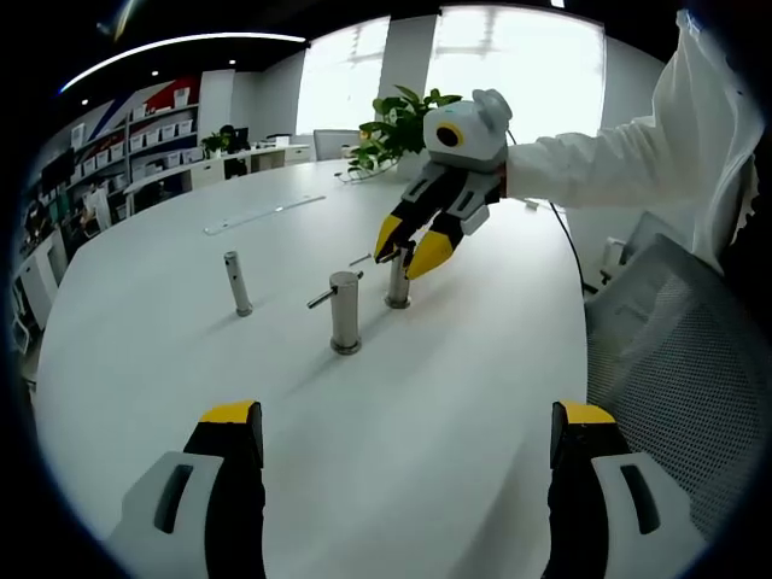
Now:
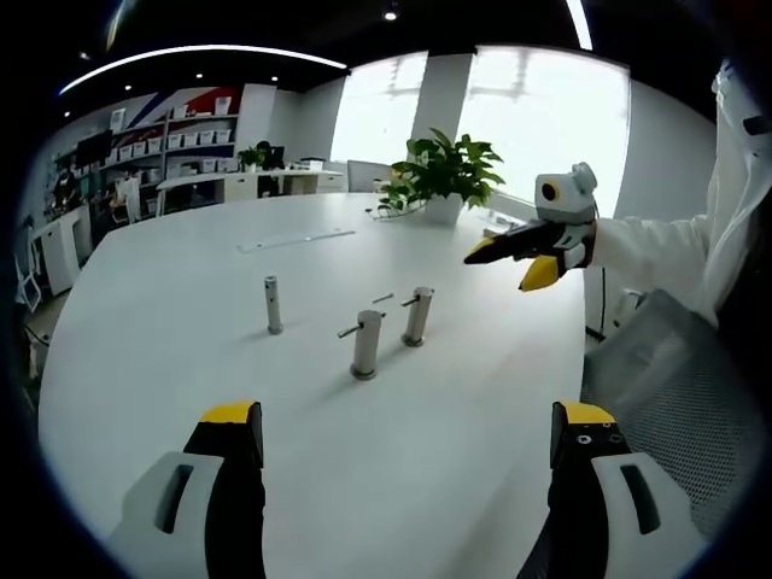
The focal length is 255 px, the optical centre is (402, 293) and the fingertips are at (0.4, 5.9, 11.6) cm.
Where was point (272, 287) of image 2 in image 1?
[233, 263]
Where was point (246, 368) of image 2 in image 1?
[217, 360]
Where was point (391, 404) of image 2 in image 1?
[382, 380]
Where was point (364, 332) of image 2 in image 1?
[340, 298]
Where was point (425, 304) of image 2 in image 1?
[407, 259]
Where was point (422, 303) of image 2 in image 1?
[404, 258]
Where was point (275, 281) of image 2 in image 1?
[235, 256]
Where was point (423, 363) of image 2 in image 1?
[412, 326]
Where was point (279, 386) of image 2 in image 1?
[258, 372]
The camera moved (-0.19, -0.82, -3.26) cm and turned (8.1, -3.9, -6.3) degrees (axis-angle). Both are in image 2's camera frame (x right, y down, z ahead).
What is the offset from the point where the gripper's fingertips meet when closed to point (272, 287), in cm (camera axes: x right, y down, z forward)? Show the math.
Same point in image 1: (233, 263)
Lens distortion: too large to triangulate
Estimated depth ≈ 23.0 cm
Right of the camera ≈ -12.9 cm
Down from the camera ≈ -0.6 cm
From the fingertips = (right, down, depth) - fingertips = (-12.9, -0.6, 23.0) - (0.4, 5.9, 11.6) = (-13.3, -6.5, 11.4) cm
Would the fingertips close on that exact spot? no
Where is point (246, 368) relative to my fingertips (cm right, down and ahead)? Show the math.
Same point in image 1: (217, 360)
Lens distortion: too large to triangulate
Estimated depth ≈ 20.2 cm
Right of the camera ≈ -14.8 cm
Down from the camera ≈ 7.1 cm
From the fingertips = (right, down, depth) - fingertips = (-14.8, 7.1, 20.2) - (0.4, 5.9, 11.6) = (-15.2, 1.2, 8.6) cm
Would the fingertips close on that exact spot? no
